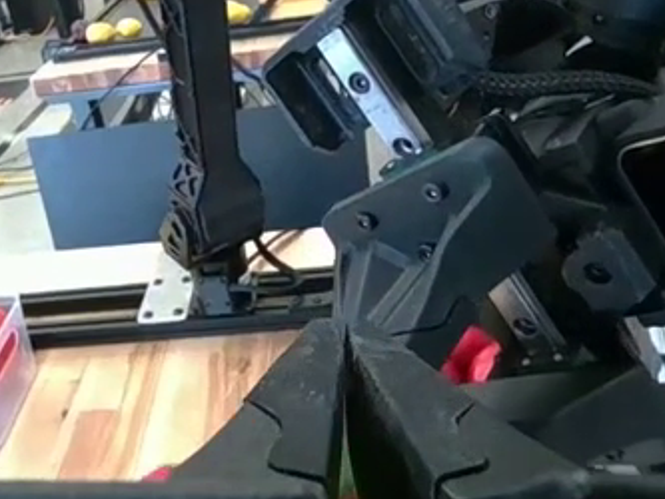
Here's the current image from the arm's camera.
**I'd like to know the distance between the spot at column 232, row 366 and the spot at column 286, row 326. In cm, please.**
6.7 cm.

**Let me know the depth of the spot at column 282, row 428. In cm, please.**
6.8 cm.

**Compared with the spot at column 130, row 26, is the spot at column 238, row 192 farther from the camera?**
Nope.

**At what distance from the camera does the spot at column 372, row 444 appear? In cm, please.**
8.4 cm.

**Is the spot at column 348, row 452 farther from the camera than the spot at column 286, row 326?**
Nope.

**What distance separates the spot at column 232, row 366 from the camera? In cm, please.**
58.6 cm.

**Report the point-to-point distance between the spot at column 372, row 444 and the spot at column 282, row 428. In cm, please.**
2.0 cm.

